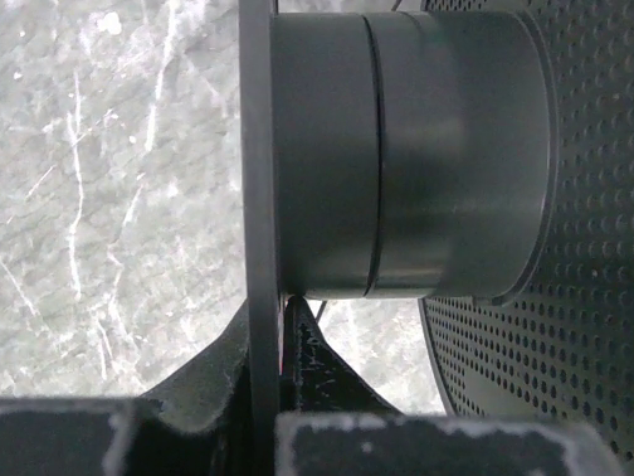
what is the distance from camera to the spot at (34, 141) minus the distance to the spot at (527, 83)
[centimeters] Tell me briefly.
About 19 cm further away.

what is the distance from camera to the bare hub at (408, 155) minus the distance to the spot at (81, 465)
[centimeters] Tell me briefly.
About 9 cm further away.

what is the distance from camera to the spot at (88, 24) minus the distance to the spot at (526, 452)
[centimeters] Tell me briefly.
About 26 cm further away.

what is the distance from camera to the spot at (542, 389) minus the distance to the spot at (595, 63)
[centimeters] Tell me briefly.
About 2 cm further away.

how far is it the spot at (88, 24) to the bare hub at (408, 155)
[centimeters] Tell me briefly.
The distance is about 24 cm.

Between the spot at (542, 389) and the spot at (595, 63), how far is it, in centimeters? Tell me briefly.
The distance is about 7 cm.

